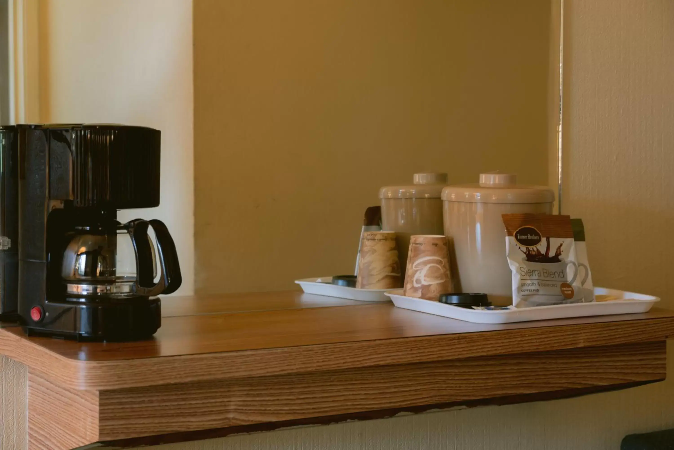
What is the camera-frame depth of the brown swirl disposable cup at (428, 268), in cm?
120.7
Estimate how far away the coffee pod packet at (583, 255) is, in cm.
126.2
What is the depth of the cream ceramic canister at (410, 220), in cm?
133.7
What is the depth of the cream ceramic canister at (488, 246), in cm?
120.3
